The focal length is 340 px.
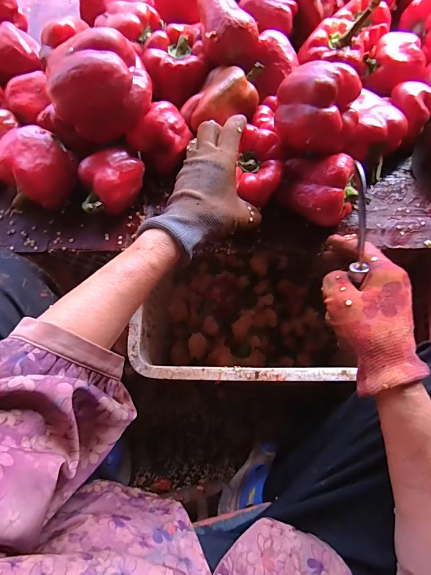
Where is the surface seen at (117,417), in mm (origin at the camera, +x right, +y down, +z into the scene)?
(-83, 110, 288)

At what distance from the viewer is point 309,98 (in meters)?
0.338

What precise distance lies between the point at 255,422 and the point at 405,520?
41.2 cm

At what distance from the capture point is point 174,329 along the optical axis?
2.158 ft

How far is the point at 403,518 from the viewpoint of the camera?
27.7 cm

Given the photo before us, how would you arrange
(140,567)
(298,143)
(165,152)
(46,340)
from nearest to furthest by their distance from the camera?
(140,567)
(46,340)
(298,143)
(165,152)

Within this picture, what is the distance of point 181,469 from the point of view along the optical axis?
652 millimetres

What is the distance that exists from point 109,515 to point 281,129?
398 mm

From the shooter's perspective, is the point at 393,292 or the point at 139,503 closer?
the point at 393,292

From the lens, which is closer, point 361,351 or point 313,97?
point 361,351

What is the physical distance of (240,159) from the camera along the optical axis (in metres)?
0.387

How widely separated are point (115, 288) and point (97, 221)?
16.4 centimetres

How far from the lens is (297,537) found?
0.306 meters

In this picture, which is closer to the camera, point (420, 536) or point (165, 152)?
point (420, 536)

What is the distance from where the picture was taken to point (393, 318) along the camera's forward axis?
10.74 inches

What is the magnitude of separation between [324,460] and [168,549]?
19.3cm

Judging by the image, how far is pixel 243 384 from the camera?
69.9 cm

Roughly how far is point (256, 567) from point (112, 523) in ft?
0.426

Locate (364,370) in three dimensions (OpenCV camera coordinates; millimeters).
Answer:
(123, 69, 281)

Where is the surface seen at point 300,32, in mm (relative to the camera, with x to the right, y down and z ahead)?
(120, -358, 477)

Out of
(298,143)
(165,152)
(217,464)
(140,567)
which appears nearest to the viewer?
(140,567)

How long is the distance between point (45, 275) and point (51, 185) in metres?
0.104

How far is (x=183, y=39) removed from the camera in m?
0.431
